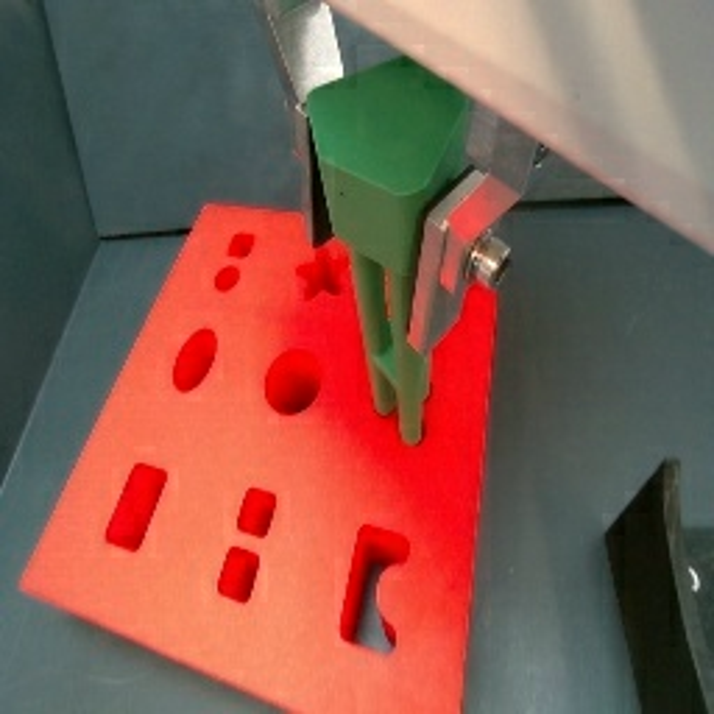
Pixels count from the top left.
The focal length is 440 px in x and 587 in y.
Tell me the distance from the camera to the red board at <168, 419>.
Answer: 26.4 cm
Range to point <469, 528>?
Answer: 21.2 cm
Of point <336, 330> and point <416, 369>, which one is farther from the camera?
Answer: point <336, 330>
